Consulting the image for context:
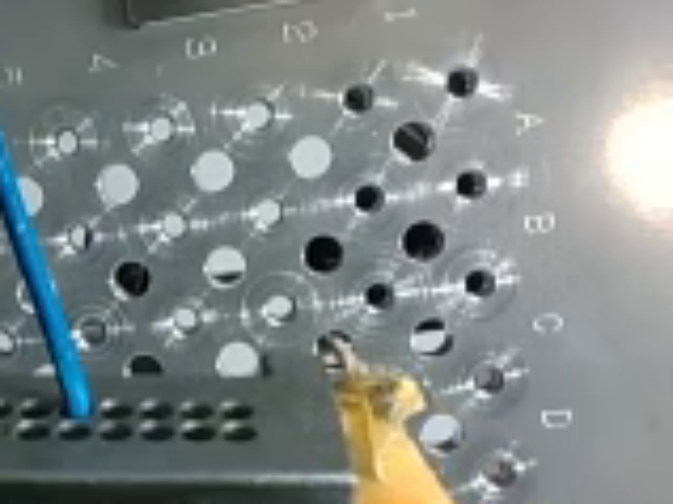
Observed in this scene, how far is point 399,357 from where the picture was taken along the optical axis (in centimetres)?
28.0

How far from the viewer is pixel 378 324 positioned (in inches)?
10.91

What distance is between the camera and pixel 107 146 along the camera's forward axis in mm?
264

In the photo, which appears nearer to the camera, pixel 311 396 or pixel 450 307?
pixel 311 396

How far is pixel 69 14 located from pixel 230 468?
0.171 meters

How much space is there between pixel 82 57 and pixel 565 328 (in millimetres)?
118

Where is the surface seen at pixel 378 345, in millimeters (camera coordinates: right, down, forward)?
(9, 20, 278)

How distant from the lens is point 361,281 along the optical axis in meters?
0.274

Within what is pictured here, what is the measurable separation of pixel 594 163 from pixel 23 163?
0.391 ft

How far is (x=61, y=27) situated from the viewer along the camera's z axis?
261mm

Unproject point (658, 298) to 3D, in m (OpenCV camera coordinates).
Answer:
(0.067, 0.010, 0.286)

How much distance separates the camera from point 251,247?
0.268 m

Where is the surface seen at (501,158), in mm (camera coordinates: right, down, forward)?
(34, -19, 279)

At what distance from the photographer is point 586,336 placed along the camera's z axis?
0.286 m

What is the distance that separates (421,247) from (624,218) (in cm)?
4.2

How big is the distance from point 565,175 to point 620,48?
0.090 ft

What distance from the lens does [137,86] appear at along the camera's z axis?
0.863 feet

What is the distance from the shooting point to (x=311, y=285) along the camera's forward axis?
0.889 ft

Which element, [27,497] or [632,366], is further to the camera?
[632,366]
